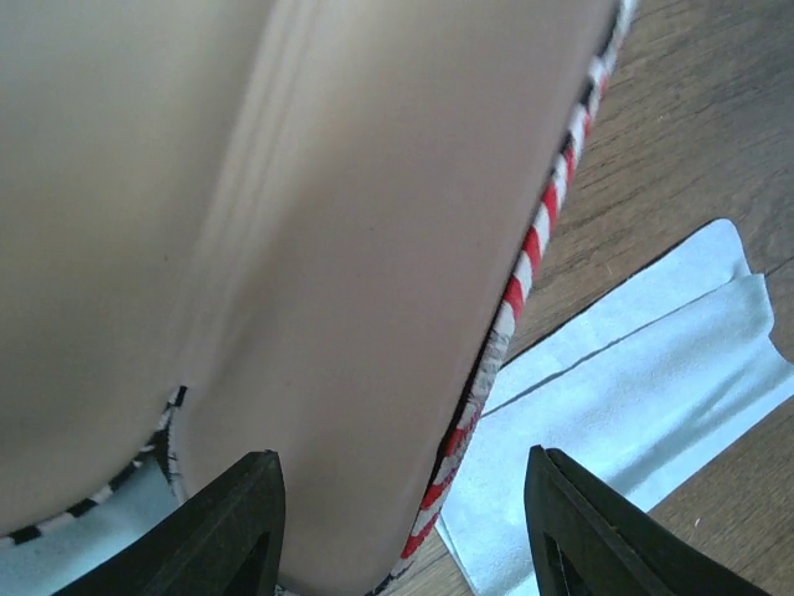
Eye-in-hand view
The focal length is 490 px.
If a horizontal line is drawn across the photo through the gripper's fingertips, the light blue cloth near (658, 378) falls above it.
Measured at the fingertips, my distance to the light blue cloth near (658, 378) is 10.2 centimeters.
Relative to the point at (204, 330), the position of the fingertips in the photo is lower.
